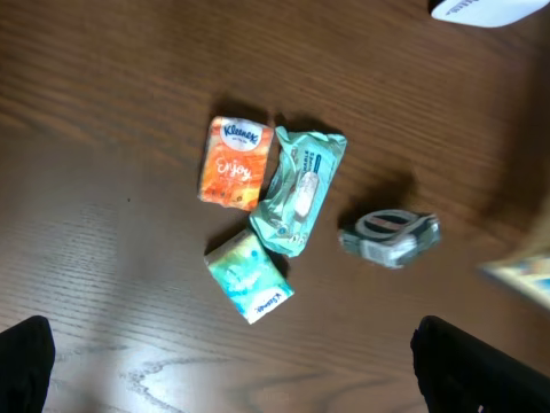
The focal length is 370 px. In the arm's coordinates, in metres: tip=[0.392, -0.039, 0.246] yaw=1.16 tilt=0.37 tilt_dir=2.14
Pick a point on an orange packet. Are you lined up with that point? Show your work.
Orange packet: at (241, 138)
Where the gripper would land: (169, 201)
Offset right in the image ≈ 0.059 m
Offset up in the image ≈ 0.057 m
Image right, in the arm's axes = (cos(yaw), sin(yaw)) = (cos(1.16), sin(1.16)) = (0.399, 0.917)
Image up, in the arm's axes = (-sin(yaw), cos(yaw)) = (-0.917, 0.399)
Move = offset right × image right + offset up × image up = 0.059 × (0.399, 0.917) + 0.057 × (-0.917, 0.399) = (-0.029, 0.077) m
New position = tip + move = (0.392, -0.039) + (-0.029, 0.077) = (0.363, 0.038) m
Distance to move = √((-0.029)² + 0.077²) = 0.082 m
Lined up (within 0.02 m)? 0.082 ≥ 0.02, so no
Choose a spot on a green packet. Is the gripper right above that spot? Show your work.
Green packet: at (253, 285)
Where the gripper would land: (169, 201)
Offset right in the image ≈ 0.073 m
Offset up in the image ≈ -0.073 m
Image right, in the arm's axes = (cos(yaw), sin(yaw)) = (cos(1.16), sin(1.16)) = (0.399, 0.917)
Image up, in the arm's axes = (-sin(yaw), cos(yaw)) = (-0.917, 0.399)
Move = offset right × image right + offset up × image up = 0.073 × (0.399, 0.917) + (-0.073) × (-0.917, 0.399) = (0.096, 0.038) m
New position = tip + move = (0.392, -0.039) + (0.096, 0.038) = (0.488, -0.001) m
Distance to move = √(0.096² + 0.038²) = 0.103 m
Lined up (within 0.02 m)? 0.103 ≥ 0.02, so no
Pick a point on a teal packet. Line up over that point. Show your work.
Teal packet: at (284, 216)
Where the gripper would land: (169, 201)
Offset right in the image ≈ 0.099 m
Offset up in the image ≈ -0.009 m
Image right, in the arm's axes = (cos(yaw), sin(yaw)) = (cos(1.16), sin(1.16)) = (0.399, 0.917)
Image up, in the arm's axes = (-sin(yaw), cos(yaw)) = (-0.917, 0.399)
Move = offset right × image right + offset up × image up = 0.099 × (0.399, 0.917) + (-0.009) × (-0.917, 0.399) = (0.048, 0.087) m
New position = tip + move = (0.392, -0.039) + (0.048, 0.087) = (0.440, 0.048) m
Distance to move = √(0.048² + 0.087²) = 0.099 m
Already lined up (within 0.02 m)? 0.099 ≥ 0.02, so no
